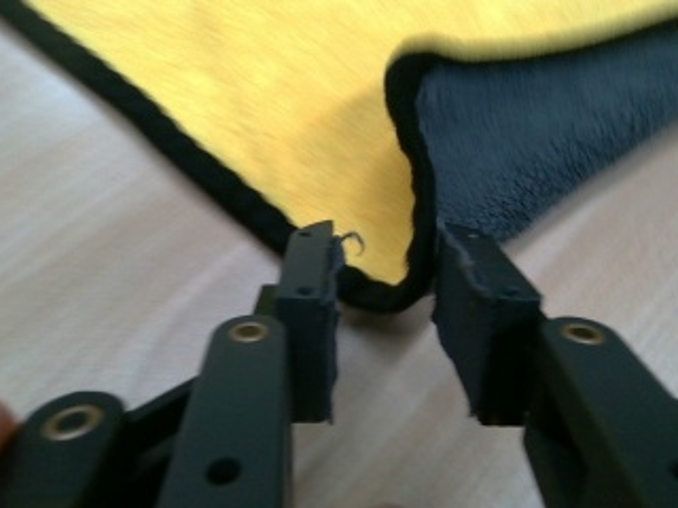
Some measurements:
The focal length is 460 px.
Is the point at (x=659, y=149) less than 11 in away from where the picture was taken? Yes
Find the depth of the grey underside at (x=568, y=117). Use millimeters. 163 mm
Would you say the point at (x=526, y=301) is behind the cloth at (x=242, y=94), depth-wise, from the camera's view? No
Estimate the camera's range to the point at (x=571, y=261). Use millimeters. 136 mm
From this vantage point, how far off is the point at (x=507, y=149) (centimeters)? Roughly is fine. 15 cm
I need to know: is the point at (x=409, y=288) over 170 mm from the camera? No
